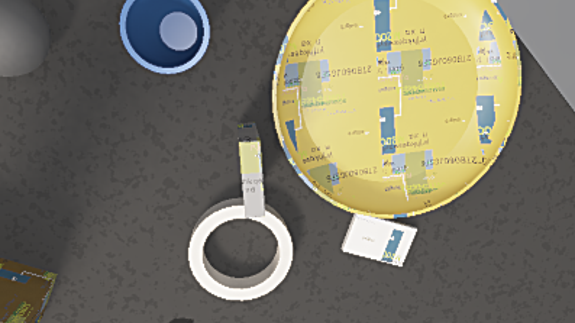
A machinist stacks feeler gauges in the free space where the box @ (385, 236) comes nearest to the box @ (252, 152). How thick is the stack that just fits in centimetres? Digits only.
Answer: 10.4
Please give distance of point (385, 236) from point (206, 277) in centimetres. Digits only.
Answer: 18.8
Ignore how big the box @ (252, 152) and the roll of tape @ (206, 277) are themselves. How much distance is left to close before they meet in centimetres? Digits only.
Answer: 1.1
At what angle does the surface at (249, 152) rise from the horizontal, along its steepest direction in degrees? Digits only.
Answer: 0
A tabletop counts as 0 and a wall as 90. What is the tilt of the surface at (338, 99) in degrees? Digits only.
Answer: 0
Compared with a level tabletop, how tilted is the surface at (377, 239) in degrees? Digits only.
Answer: 0
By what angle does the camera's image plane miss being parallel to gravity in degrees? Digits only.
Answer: 75
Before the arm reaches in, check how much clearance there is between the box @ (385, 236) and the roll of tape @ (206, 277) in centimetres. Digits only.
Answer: 5.5
